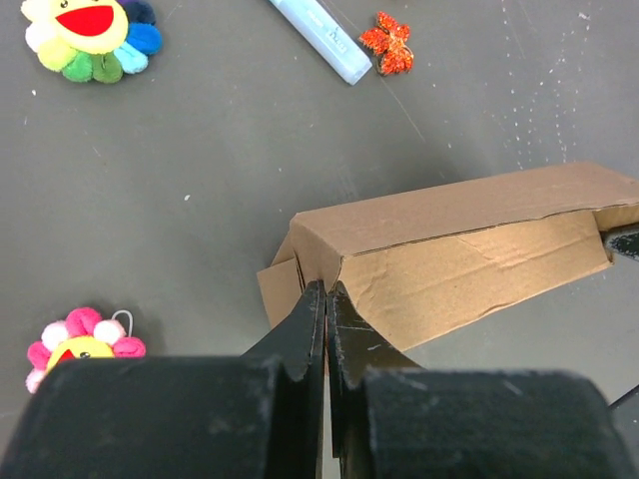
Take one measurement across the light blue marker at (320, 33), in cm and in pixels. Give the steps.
True size ≈ 2.1 cm
Opposite edges: (311, 43), (334, 21)
Apparent size = √((334 − 311)² + (43 − 21)²) = 32 px
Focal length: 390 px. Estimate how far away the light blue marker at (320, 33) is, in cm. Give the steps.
Depth = focal length × true size ÷ apparent size = 390 × 2.1 ÷ 32 = 25.6 cm
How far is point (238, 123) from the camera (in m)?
0.260
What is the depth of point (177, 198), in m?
0.247
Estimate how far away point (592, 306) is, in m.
0.325
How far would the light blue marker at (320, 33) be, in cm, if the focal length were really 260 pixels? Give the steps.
Depth = focal length × true size ÷ apparent size = 260 × 2.1 ÷ 32 = 17.1 cm
